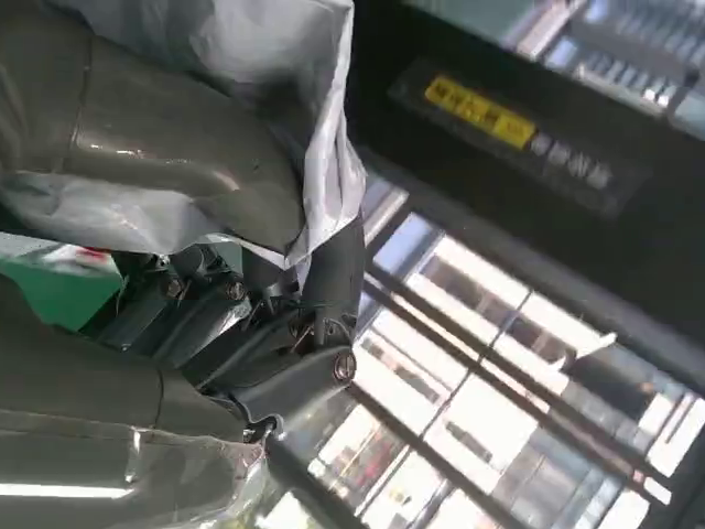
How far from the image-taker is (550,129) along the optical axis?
1.195 ft

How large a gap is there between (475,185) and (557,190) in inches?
2.22

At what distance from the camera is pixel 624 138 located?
1.153ft

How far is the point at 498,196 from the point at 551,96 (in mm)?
89

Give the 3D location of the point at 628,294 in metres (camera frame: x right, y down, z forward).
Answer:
(0.180, 0.020, 0.325)

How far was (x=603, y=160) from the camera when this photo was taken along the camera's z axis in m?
0.35

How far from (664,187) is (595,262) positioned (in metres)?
0.07

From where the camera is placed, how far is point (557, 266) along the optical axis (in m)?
0.34

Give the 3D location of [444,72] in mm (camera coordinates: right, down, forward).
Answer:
(74, -157, 396)

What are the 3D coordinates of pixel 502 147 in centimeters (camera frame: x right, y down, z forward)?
(11.2, -8.8, 36.8)

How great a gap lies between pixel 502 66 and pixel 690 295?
0.21m

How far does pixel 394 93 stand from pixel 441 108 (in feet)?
0.14

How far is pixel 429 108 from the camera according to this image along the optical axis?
38.9 cm

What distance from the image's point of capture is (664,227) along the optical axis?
0.33 m

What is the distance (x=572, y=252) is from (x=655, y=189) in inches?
2.75

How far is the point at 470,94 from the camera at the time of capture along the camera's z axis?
385mm

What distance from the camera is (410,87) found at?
1.307 feet

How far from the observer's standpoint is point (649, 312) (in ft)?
1.05
